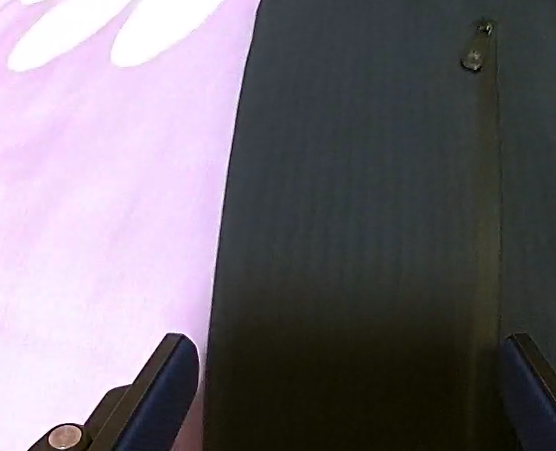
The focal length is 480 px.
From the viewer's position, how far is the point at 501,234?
134mm

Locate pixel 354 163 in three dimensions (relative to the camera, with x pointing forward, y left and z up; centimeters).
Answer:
(15.3, -2.5, 2.0)

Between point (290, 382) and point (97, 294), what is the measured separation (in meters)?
0.072

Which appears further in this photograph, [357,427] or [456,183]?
[456,183]

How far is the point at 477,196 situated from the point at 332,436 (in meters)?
0.085

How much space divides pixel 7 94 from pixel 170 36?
3.62 inches

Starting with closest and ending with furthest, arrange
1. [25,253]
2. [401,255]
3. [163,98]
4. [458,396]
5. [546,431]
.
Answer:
[546,431] < [458,396] < [401,255] < [25,253] < [163,98]

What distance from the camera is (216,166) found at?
16.9cm

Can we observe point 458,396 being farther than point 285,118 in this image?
No

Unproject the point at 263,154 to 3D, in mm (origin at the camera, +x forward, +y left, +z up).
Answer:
(160, 5, 24)

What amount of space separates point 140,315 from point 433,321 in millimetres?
88

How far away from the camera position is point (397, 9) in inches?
7.34

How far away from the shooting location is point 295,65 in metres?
0.178

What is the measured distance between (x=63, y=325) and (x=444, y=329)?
121mm

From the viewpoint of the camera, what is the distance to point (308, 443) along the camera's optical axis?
4.54 inches

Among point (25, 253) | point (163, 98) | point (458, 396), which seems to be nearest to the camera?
point (458, 396)

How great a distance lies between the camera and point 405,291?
0.429 ft

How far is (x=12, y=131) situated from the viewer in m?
0.199

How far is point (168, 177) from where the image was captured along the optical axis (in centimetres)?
17.0

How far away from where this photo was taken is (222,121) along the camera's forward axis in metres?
0.178

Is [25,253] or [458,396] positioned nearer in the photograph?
[458,396]

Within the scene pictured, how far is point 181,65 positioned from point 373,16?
0.278ft

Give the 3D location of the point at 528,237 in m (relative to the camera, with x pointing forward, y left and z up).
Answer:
(0.132, -0.076, -0.004)
